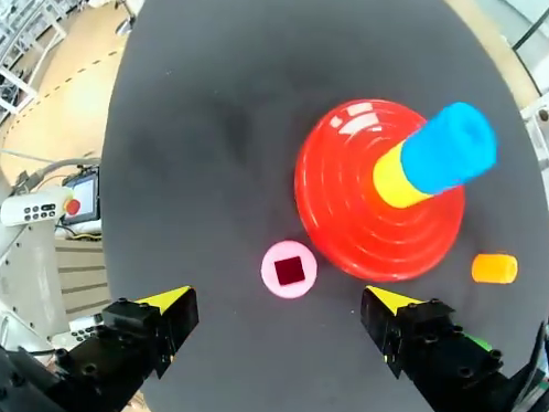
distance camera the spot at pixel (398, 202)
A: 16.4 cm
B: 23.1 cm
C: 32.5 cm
A
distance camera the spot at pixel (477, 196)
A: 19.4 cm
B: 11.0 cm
A
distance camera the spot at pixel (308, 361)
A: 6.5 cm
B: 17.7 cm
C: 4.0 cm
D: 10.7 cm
B
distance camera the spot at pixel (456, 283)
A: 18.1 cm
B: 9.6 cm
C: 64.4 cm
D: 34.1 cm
A
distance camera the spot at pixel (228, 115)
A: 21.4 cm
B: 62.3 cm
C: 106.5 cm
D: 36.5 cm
A
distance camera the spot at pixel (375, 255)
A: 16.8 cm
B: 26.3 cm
A
